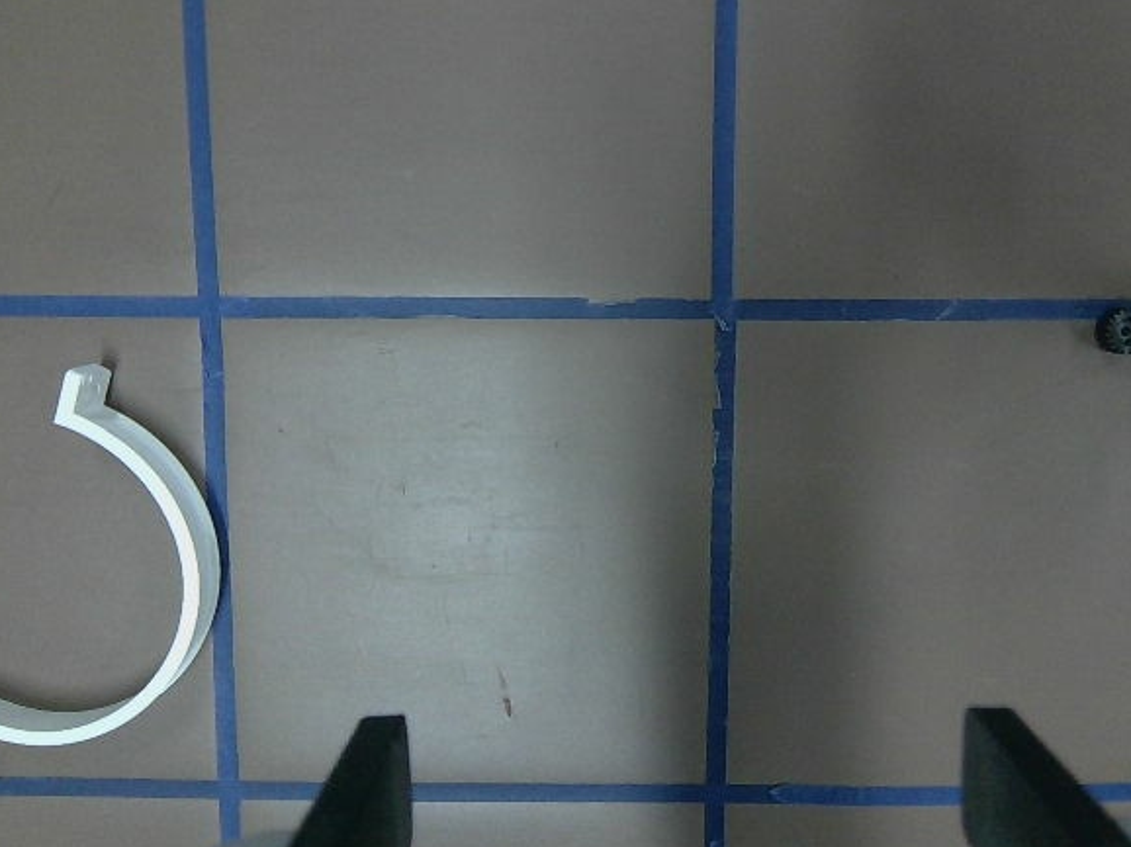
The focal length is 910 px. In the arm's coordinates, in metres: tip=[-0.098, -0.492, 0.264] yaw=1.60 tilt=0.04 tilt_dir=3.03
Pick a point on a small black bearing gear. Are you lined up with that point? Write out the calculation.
Small black bearing gear: at (1124, 331)
Where the gripper would land: (637, 484)
Error right in the image ≈ 0.225 m
Error up in the image ≈ 0.068 m
Image right, in the arm's axes = (cos(yaw), sin(yaw)) = (cos(1.60), sin(1.60)) = (-0.029, 1.000)
Image up, in the arm's axes = (-sin(yaw), cos(yaw)) = (-1.000, -0.029)
Move = error right × image right + error up × image up = 0.225 × (-0.029, 1.000) + 0.068 × (-1.000, -0.029) = (-0.075, 0.223) m
New position = tip + move = (-0.098, -0.492) + (-0.075, 0.223) = (-0.173, -0.269) m
Distance to move = √((-0.075)² + 0.223²) = 0.235 m
Lined up (within 0.02 m)? 0.235 ≥ 0.02, so no
